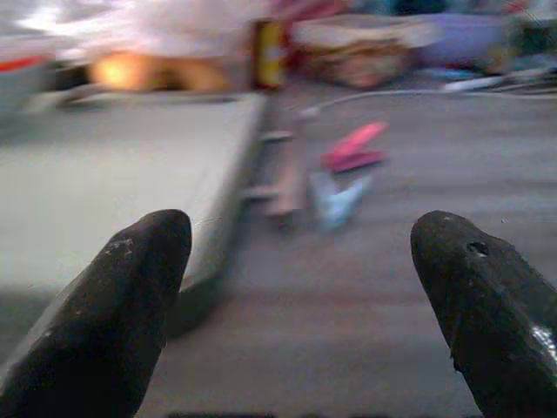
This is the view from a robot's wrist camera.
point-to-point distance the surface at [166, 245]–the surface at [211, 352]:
0.071 m.
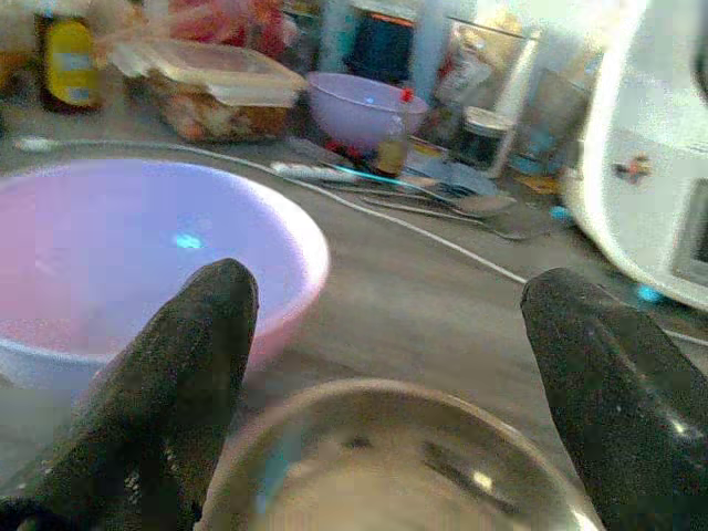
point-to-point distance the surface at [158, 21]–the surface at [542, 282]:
0.513 m.
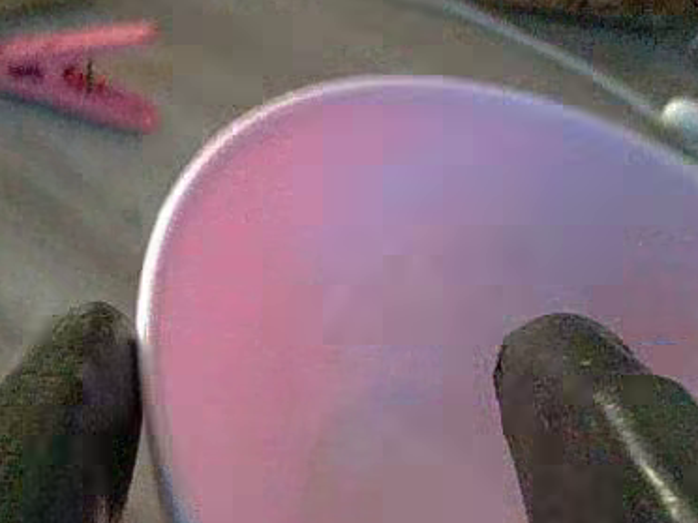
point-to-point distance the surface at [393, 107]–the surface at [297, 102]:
0.023 m.
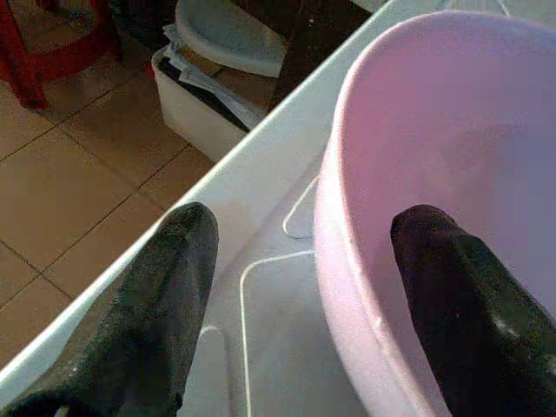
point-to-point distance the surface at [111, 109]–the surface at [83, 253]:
0.401 m.
